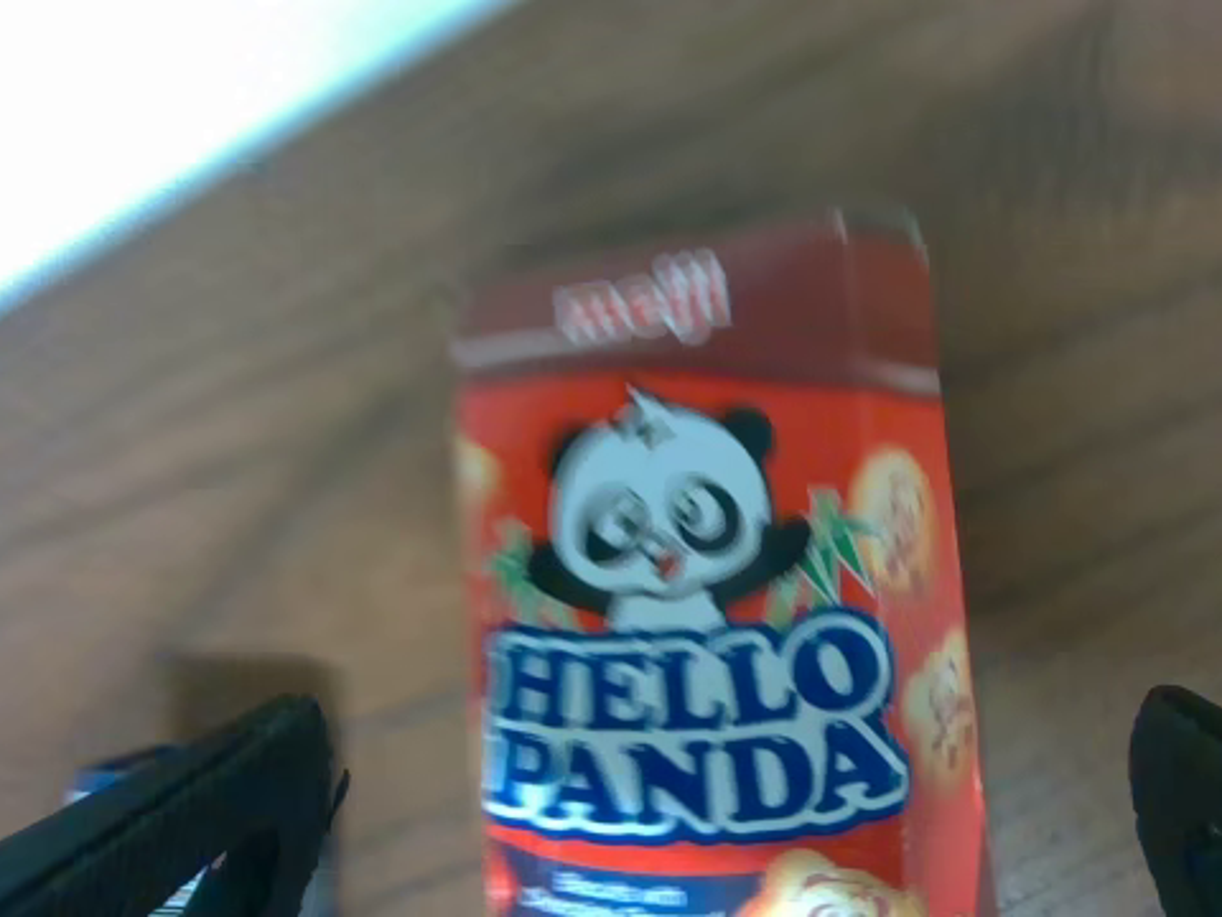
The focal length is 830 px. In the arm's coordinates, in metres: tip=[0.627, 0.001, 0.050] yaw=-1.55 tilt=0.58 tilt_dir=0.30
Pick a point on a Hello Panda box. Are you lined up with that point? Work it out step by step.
Hello Panda box: pixel (729, 747)
Going straight down, the gripper lands at: (734, 735)
Error right in the image ≈ -0.001 m
Error up in the image ≈ -0.002 m
Image right, in the arm's axes = (cos(yaw), sin(yaw)) = (cos(-1.55), sin(-1.55)) = (0.021, -1.000)
Image up, in the arm's axes = (-sin(yaw), cos(yaw)) = (1.000, 0.021)
Move = error right × image right + error up × image up = -0.001 × (0.021, -1.000) + (-0.002) × (1.000, 0.021) = (-0.002, 0.001) m
New position = tip + move = (0.627, 0.001) + (-0.002, 0.001) = (0.625, 0.002) m
Length of the move = √((-0.002)² + 0.001²) = 0.002 m
Lined up (within 0.02 m)? 0.002 < 0.02, so yes
